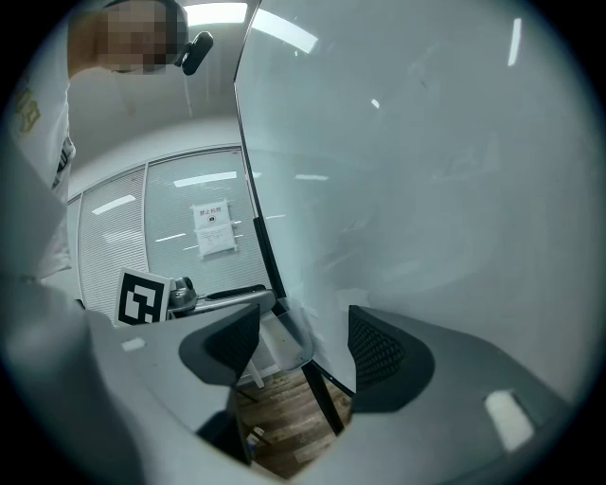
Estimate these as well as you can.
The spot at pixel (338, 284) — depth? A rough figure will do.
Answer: 13cm.
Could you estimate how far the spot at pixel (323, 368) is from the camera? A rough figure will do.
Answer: 20cm.
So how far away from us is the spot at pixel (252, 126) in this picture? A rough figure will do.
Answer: 23cm.
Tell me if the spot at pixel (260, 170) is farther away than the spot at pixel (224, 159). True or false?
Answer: False.
